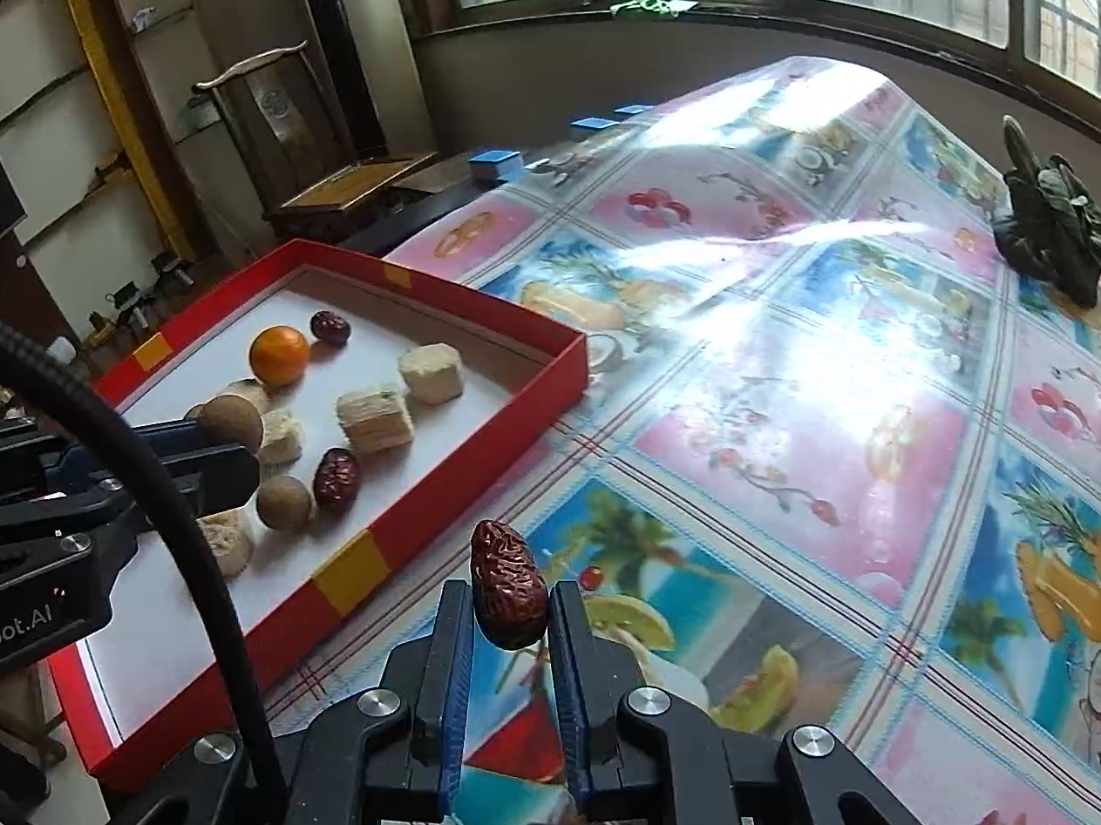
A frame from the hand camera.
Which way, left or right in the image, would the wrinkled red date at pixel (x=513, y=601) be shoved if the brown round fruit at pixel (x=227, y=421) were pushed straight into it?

right

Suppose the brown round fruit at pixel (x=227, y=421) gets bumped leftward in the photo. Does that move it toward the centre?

no

